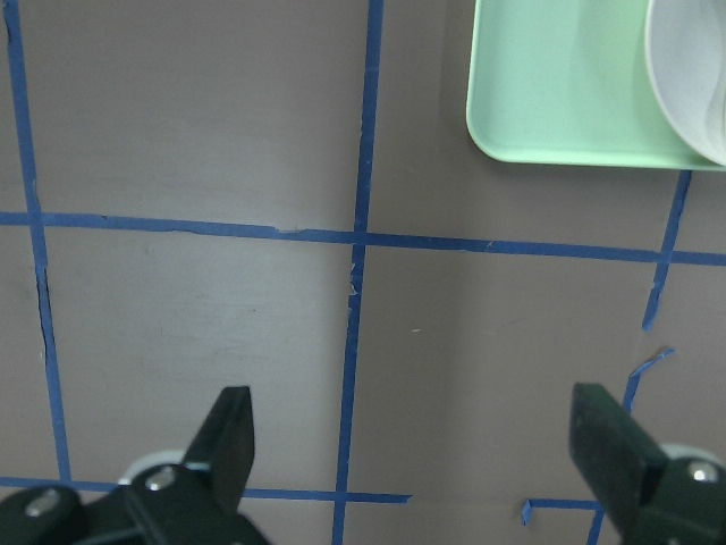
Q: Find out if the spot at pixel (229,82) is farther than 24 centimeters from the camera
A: yes
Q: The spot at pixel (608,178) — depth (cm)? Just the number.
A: 39.6
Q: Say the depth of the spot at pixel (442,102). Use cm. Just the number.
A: 37.6
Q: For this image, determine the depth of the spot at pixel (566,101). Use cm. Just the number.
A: 37.7
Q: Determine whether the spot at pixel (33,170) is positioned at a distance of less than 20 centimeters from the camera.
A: no
